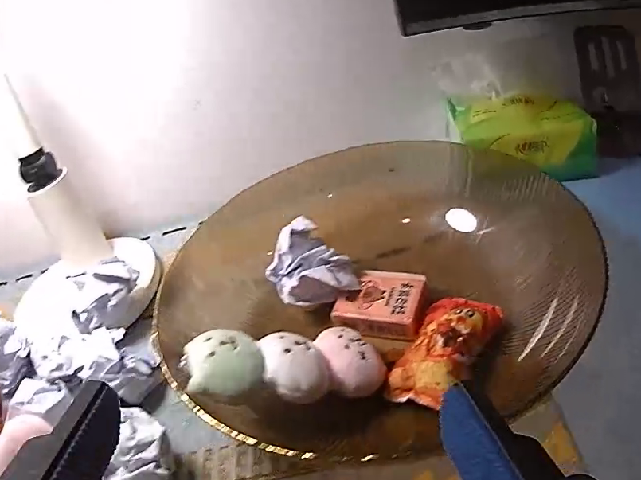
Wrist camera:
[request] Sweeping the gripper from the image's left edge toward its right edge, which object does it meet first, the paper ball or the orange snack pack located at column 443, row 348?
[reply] The paper ball
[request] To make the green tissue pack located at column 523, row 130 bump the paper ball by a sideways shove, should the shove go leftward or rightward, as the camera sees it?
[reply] Leftward
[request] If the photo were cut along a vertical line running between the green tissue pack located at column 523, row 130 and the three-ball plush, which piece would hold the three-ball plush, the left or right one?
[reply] Left
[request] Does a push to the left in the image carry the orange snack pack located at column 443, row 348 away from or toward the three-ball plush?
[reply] Toward
